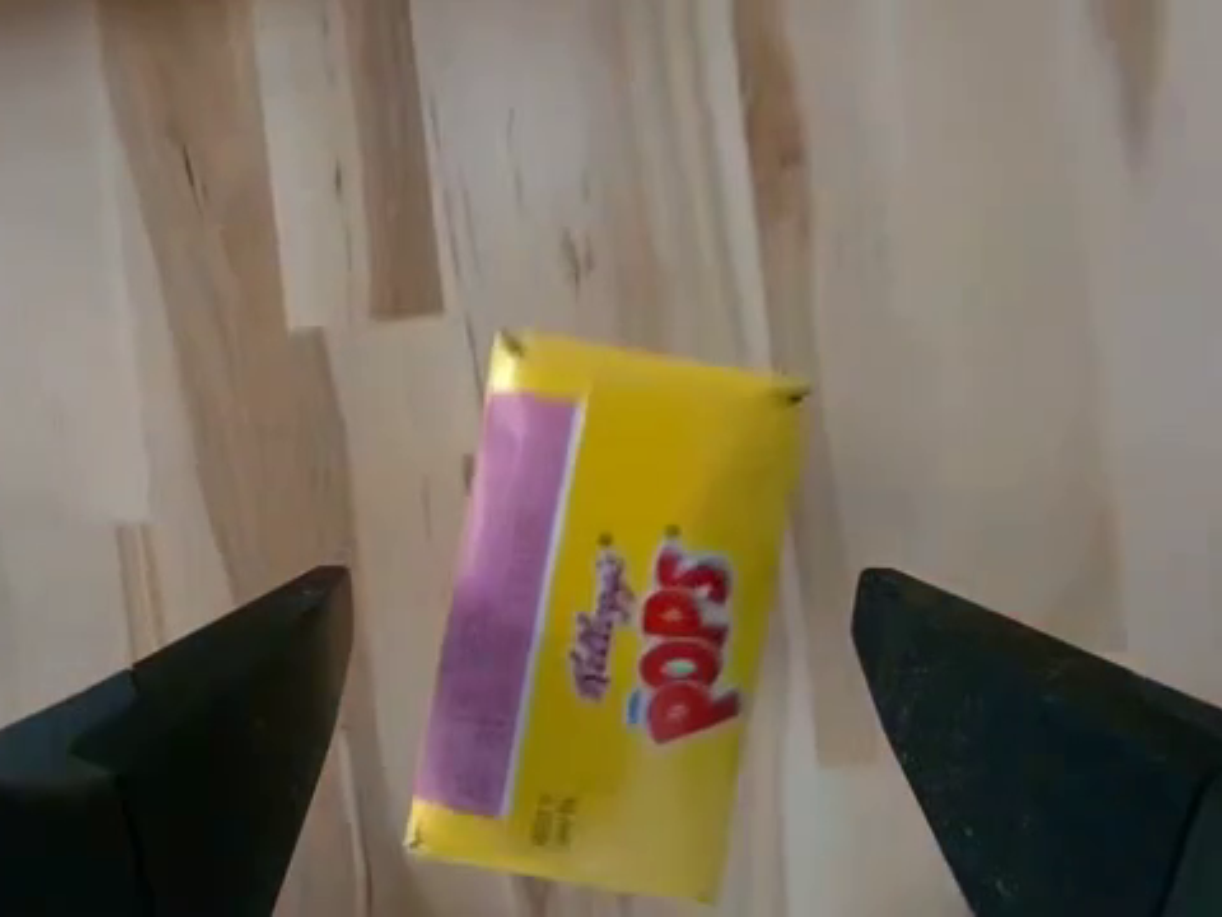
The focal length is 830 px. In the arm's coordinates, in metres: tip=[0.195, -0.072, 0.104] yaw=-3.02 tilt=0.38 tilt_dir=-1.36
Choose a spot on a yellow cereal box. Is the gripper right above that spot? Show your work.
Yellow cereal box: at (617, 620)
Where the gripper would land: (611, 599)
Error right in the picture ≈ 0.001 m
Error up in the picture ≈ -0.003 m
Picture right, in the arm's axes = (cos(yaw), sin(yaw)) = (cos(-3.02), sin(-3.02)) = (-0.993, -0.121)
Picture up, in the arm's axes = (-sin(yaw), cos(yaw)) = (0.121, -0.993)
Move = error right × picture right + error up × picture up = 0.001 × (-0.993, -0.121) + (-0.003) × (0.121, -0.993) = (-0.001, 0.003) m
Goal = tip + move = (0.195, -0.072) + (-0.001, 0.003) = (0.194, -0.069) m
Distance to move = √((-0.001)² + 0.003²) = 0.003 m
Lined up (within 0.02 m)? 0.003 < 0.02, so yes
